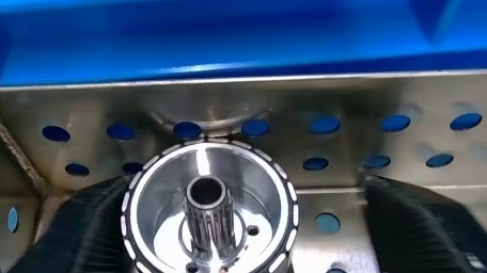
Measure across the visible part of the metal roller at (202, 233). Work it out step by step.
True size ~ 3.3 cm
Edges: (124, 233), (295, 233)
Size in the image = 295 - 124 = 171 px
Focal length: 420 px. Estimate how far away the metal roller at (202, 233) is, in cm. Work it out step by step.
Distance from the camera = focal length * true size / size in the image = 420 * 3.3 / 171 = 8.1 cm
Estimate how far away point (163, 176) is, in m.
0.090
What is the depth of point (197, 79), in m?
0.084
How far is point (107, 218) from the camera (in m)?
0.087
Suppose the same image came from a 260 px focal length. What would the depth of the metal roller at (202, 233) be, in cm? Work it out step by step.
Distance from the camera = focal length * true size / size in the image = 260 * 3.3 / 171 = 5.0 cm
